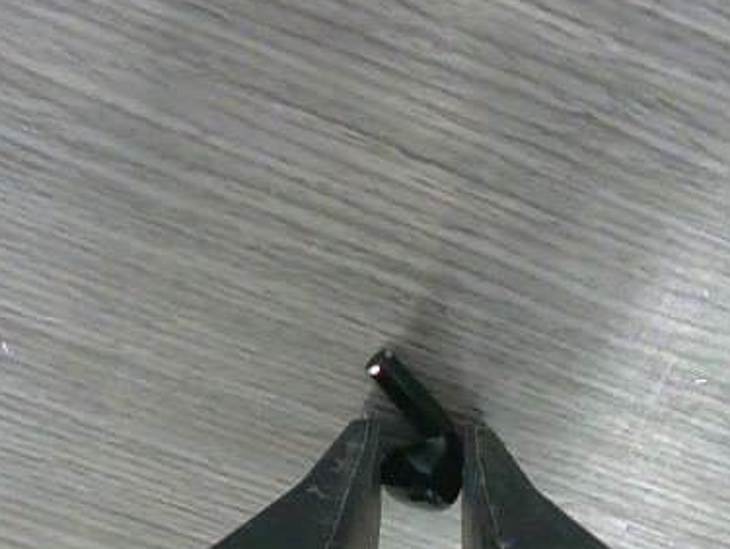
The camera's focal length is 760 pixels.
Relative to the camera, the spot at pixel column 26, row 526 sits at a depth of 161 millimeters.
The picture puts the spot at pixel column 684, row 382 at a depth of 139 millimeters.
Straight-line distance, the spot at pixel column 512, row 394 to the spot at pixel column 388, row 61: 64 millimeters.
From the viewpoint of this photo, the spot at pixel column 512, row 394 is 143 millimeters away.
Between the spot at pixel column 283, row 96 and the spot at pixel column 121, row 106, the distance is 27 millimeters.
